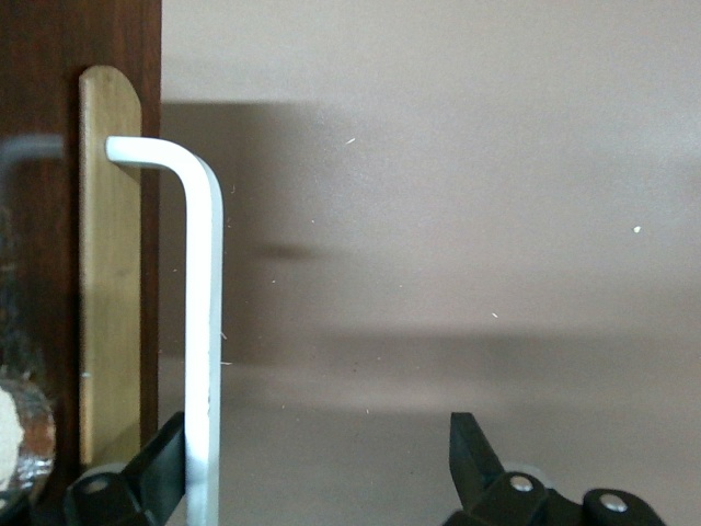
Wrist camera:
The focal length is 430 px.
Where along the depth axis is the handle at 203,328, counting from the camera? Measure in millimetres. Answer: Roughly 128 millimetres.
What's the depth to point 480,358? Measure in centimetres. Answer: Approximately 27.0 centimetres.
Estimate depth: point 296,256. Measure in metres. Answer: I'd say 0.270 metres.
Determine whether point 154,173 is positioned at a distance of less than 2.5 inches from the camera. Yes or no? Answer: no
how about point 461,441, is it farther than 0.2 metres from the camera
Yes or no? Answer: no
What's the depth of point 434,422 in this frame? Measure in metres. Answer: It's about 0.274 metres away.
